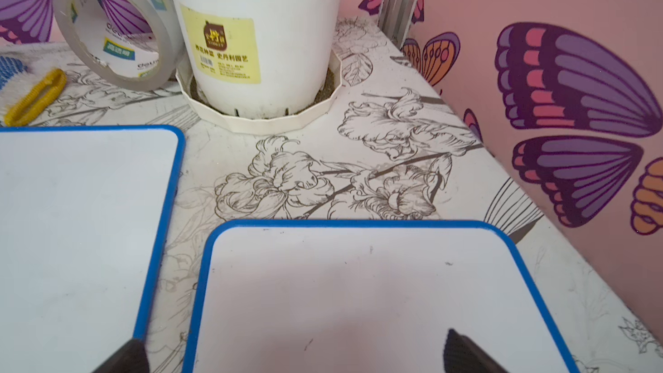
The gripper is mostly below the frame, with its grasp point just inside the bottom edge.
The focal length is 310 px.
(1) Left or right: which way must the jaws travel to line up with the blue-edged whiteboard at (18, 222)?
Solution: left
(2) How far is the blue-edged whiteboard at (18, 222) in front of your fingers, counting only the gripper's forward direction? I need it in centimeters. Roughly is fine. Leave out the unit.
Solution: 11
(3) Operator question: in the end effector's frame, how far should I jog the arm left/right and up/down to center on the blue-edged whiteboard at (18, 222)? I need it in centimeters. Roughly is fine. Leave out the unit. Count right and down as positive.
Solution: [-19, 3]
